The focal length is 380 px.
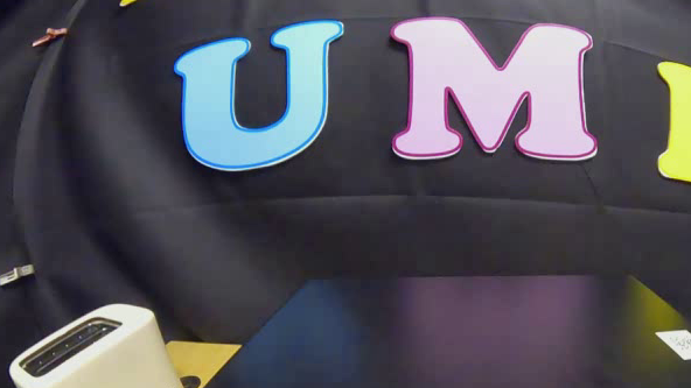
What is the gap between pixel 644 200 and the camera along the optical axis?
1.854ft

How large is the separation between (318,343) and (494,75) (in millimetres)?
583

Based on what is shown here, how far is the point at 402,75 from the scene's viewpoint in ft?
2.09

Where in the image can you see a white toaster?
[96, 385]

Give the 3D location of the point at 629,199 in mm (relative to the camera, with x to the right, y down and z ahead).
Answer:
(513, -21, 571)

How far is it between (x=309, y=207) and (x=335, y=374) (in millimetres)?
505

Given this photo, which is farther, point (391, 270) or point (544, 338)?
point (391, 270)

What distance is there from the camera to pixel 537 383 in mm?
147

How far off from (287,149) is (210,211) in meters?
0.20

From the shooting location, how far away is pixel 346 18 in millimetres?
645

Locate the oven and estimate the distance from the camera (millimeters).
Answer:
(459, 373), 169 millimeters

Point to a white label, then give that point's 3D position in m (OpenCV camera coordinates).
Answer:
[684,344], at (0.208, 0.094, 0.149)

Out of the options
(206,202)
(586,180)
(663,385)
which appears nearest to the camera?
(663,385)

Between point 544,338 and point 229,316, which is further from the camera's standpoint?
point 229,316

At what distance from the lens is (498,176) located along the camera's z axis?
24.29 inches

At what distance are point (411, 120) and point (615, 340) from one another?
1.732 feet

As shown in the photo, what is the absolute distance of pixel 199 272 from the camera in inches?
28.73

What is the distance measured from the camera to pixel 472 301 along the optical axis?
0.27 meters

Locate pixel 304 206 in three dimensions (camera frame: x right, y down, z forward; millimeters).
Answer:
(-74, 24, 682)

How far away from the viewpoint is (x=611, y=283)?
0.27 m
